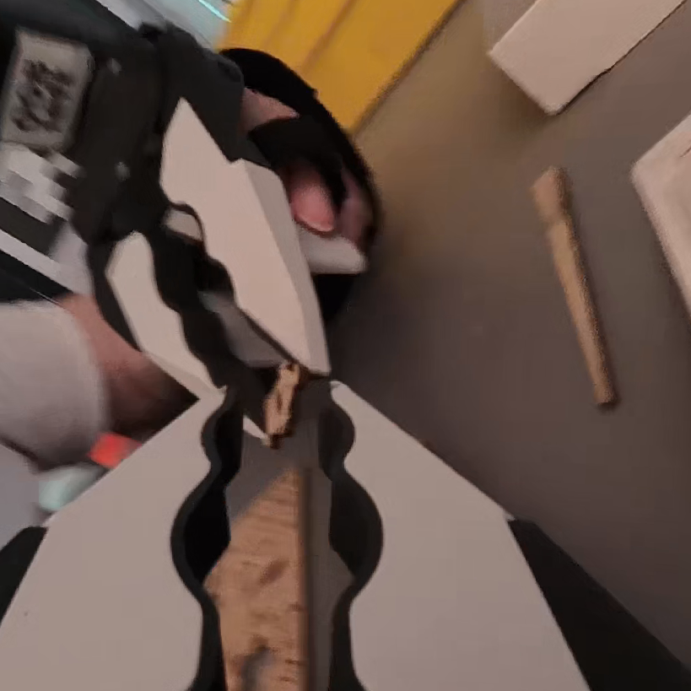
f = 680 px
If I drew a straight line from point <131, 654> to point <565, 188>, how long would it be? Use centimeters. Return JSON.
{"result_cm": 20.0}
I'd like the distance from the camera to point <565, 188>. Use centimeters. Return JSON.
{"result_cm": 22.9}
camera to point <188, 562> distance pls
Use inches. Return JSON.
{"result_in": 3.7}
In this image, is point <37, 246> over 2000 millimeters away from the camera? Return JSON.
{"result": false}
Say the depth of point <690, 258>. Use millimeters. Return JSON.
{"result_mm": 152}
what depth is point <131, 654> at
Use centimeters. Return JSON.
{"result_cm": 6.9}
